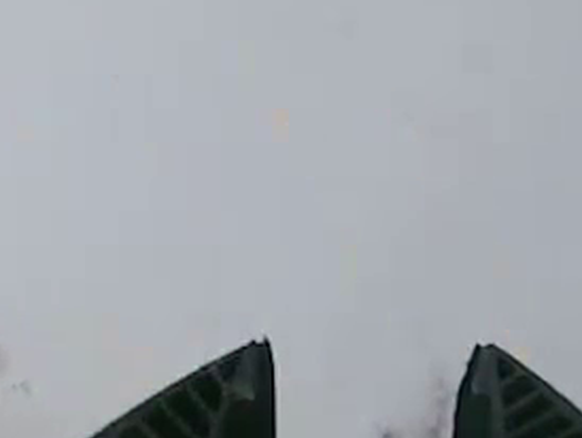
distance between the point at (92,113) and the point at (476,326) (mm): 233
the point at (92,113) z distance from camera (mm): 502
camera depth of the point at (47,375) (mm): 642
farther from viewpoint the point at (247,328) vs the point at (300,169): point at (247,328)
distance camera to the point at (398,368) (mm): 550
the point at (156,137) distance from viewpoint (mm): 499
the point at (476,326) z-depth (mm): 515
